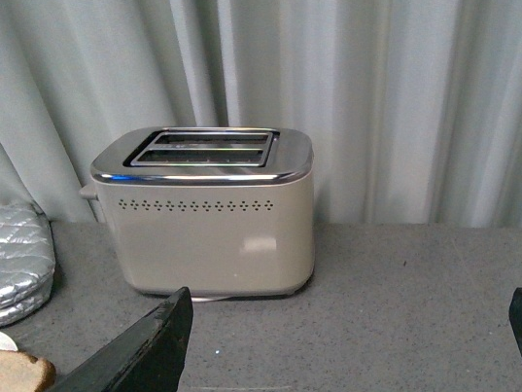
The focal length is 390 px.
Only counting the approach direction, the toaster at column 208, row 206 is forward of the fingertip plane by 29.0 centimeters.
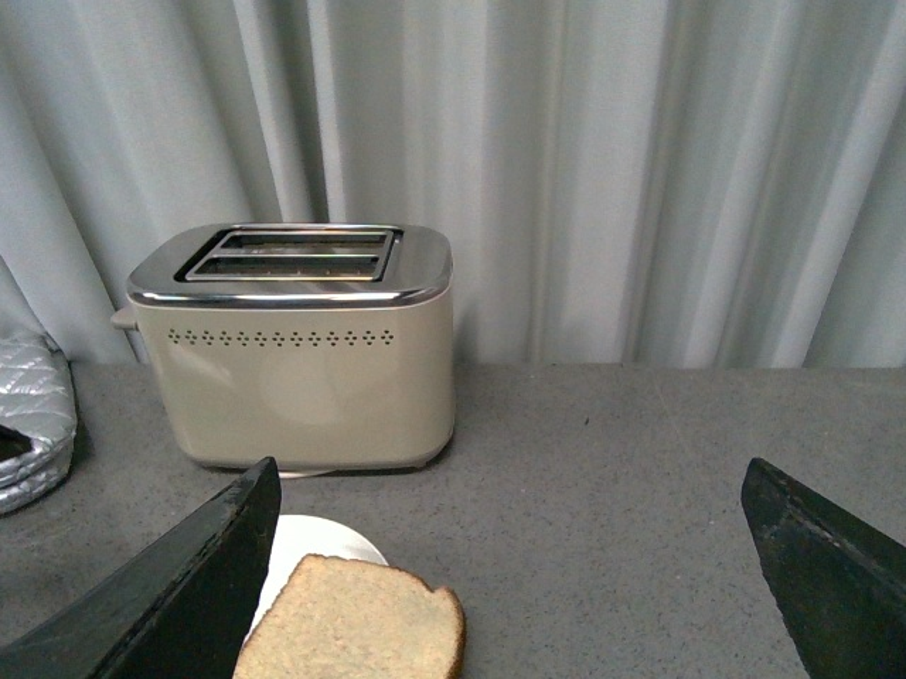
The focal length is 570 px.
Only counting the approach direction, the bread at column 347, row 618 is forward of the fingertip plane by 14.7 centimeters.
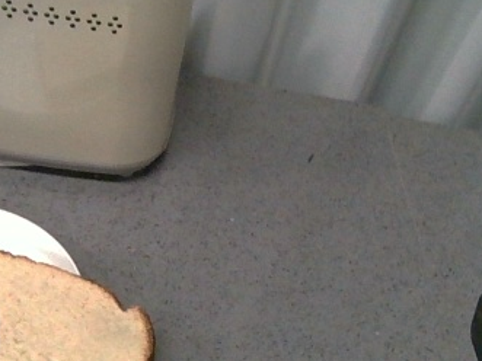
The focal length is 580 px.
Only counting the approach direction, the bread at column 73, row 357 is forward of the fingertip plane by 15.6 centimeters.
